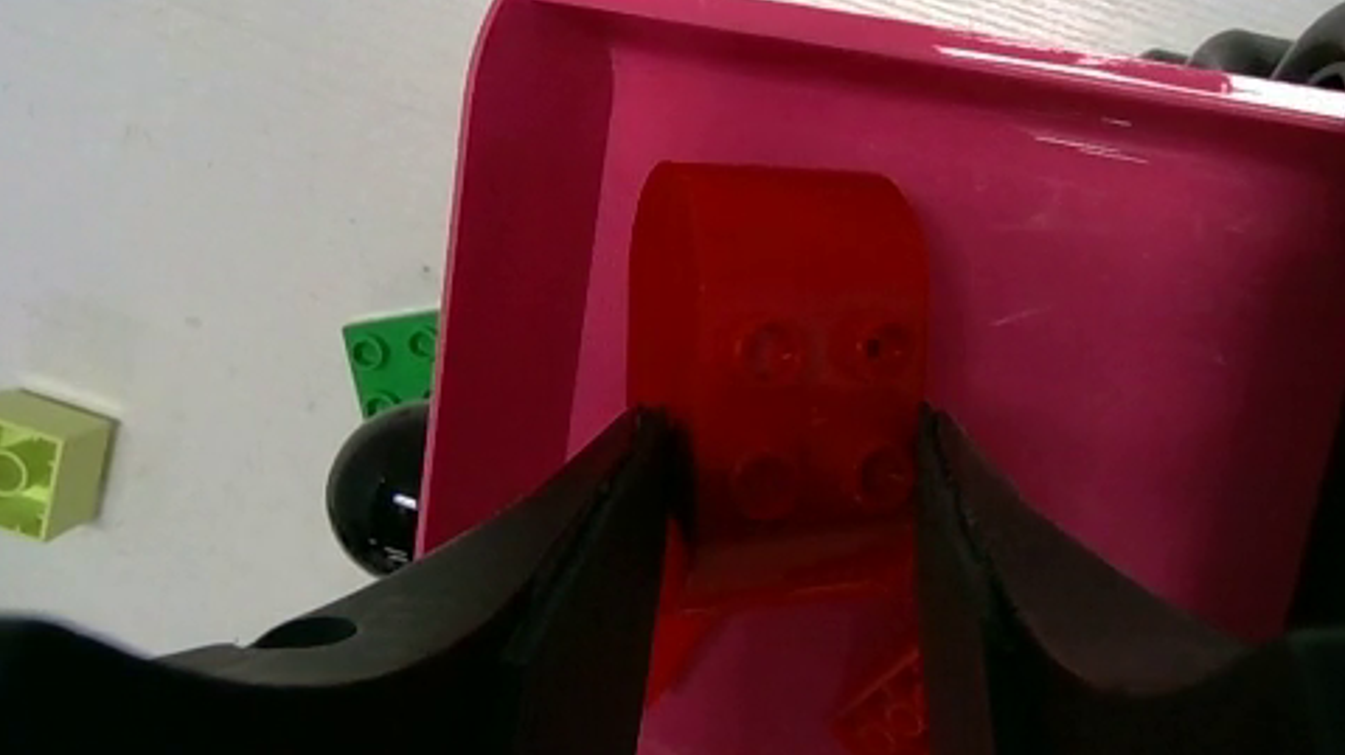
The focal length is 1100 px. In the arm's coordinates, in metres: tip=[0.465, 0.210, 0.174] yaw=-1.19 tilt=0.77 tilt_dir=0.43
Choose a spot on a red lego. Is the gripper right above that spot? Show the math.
Red lego: at (784, 352)
Going straight down, the gripper lands at: (793, 433)
Gap right in the image ≈ -0.001 m
Gap up in the image ≈ 0.012 m
Image right, in the arm's axes = (cos(yaw), sin(yaw)) = (cos(-1.19), sin(-1.19)) = (0.372, -0.928)
Image up, in the arm's axes = (-sin(yaw), cos(yaw)) = (0.928, 0.372)
Move = gap right × image right + gap up × image up = -0.001 × (0.372, -0.928) + 0.012 × (0.928, 0.372) = (0.011, 0.005) m
Goal = tip + move = (0.465, 0.210) + (0.011, 0.005) = (0.476, 0.215) m
Length of the move = √(0.011² + 0.005²) = 0.012 m
Lined up (within 0.02 m)? 0.012 < 0.02, so yes
